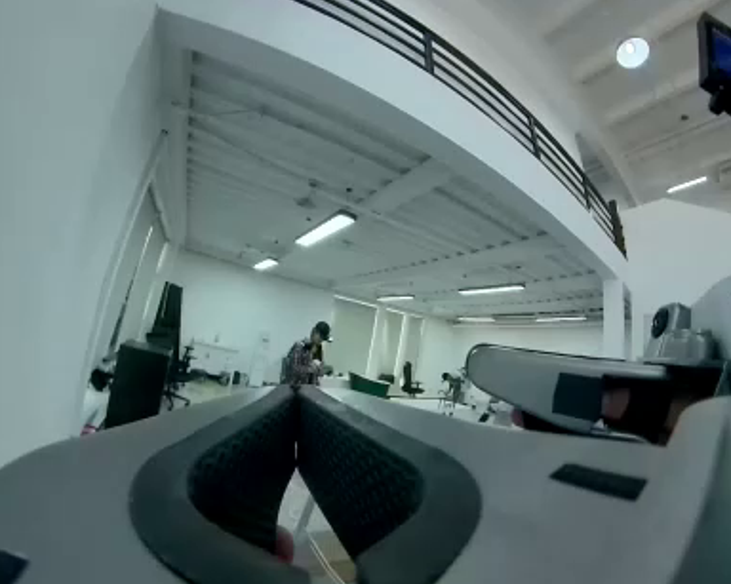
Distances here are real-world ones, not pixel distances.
range the spot at (216, 204) to the spot at (240, 371) - 3.9 m.
real distance the spot at (96, 166) to the spot at (341, 240) - 3.4 m.
depth to the spot at (216, 204) - 3.3 m.
the spot at (96, 166) camera depth - 0.8 m.
the spot at (214, 350) → the spot at (444, 8) length - 6.7 m.
